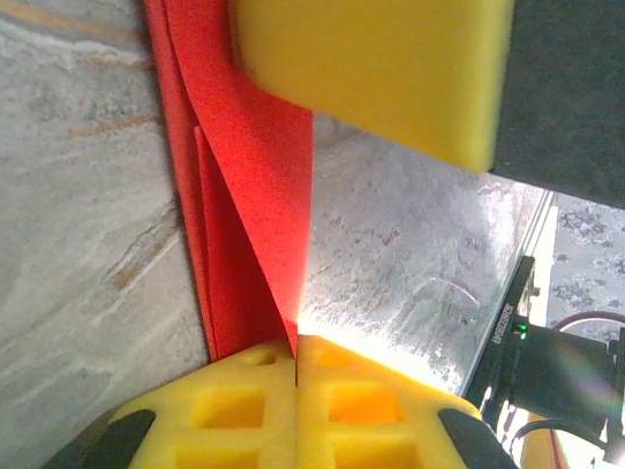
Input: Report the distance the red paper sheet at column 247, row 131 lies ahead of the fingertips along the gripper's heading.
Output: Approx. 0.007 m
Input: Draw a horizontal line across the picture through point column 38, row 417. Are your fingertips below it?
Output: No
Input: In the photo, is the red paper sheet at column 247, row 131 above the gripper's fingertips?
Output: Yes
